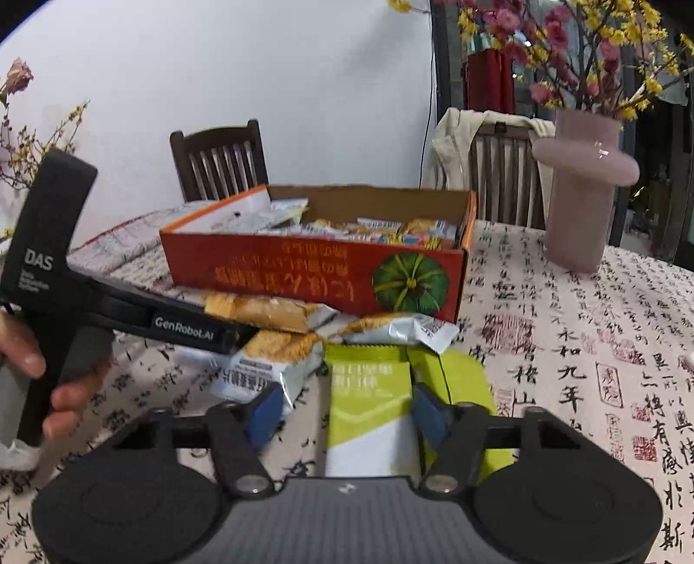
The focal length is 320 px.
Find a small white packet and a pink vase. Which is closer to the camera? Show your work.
Small white packet: pixel (386, 328), depth: about 20.0 cm
Pink vase: pixel (586, 159), depth: about 25.1 cm
Comparison: 20.0 < 25.1
Closer to the camera: small white packet
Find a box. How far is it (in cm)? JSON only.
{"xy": [333, 273], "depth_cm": 25.4}
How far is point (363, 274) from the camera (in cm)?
24.4
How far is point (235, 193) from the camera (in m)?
1.07
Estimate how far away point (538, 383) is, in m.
0.19
